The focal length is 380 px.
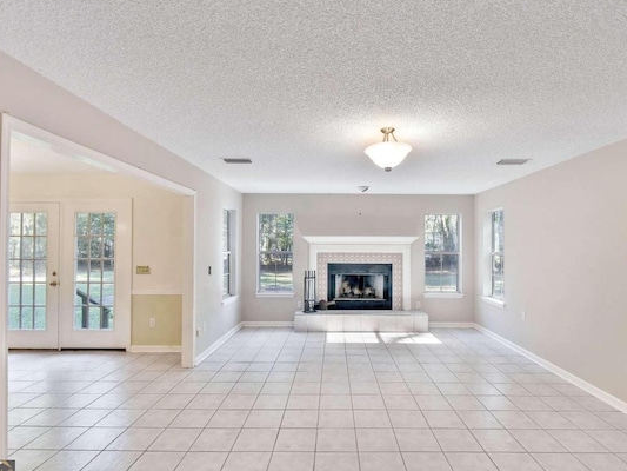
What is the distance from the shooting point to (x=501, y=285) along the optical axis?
6066mm

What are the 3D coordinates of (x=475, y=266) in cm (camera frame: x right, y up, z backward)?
(294, -56, -686)

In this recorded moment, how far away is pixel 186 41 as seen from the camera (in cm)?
182

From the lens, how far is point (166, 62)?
2.04 meters

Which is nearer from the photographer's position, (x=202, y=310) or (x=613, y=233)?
(x=613, y=233)

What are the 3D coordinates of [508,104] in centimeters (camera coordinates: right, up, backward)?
(133, 89, -257)

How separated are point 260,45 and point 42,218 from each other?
491 cm

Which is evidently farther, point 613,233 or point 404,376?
point 404,376

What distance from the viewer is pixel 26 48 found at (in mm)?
1895

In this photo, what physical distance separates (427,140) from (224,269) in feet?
13.3

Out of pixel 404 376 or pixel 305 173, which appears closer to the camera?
pixel 404 376

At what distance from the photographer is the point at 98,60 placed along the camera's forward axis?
2015mm

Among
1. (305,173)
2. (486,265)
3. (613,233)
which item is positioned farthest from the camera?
(486,265)

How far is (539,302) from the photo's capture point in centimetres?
474

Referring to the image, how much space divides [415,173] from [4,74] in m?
4.20

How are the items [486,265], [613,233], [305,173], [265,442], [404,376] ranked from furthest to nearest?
[486,265] → [305,173] → [404,376] → [613,233] → [265,442]

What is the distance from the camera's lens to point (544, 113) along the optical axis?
9.00 ft

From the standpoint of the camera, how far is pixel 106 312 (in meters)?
5.23

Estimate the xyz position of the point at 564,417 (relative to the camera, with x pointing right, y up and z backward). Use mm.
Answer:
(2124, -1540, -3211)

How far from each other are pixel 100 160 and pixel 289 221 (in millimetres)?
4476

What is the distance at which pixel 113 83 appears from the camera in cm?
229

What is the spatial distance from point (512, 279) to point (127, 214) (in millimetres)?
5524

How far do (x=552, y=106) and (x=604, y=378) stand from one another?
269 cm
